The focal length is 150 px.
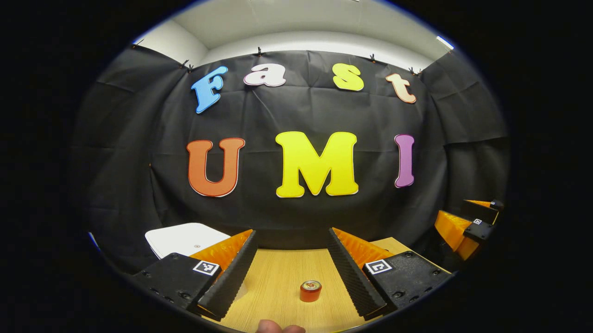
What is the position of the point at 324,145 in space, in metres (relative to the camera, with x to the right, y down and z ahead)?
(0.122, -0.116, 0.590)

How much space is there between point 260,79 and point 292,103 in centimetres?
25.7

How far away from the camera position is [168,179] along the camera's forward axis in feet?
1.79

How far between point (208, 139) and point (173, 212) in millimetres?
480

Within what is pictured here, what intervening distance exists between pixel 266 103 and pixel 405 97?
0.82 m

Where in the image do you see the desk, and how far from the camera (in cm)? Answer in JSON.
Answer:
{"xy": [278, 273], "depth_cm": 45.0}

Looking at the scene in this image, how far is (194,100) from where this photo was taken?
2.052ft

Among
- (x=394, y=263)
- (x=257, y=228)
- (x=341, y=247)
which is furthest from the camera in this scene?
(x=257, y=228)

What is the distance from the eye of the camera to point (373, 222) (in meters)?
0.59

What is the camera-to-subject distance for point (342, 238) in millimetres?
119

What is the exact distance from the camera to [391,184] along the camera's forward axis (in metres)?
0.57

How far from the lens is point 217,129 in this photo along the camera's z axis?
2.002 feet

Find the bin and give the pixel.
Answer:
[185,236]

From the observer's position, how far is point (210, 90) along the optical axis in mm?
619

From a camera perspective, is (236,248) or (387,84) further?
(387,84)

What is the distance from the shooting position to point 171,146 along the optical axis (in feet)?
1.87

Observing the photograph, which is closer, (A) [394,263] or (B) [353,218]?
(A) [394,263]

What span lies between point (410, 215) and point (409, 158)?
34.8 centimetres

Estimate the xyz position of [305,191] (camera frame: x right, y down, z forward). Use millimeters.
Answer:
(40, 96, 575)
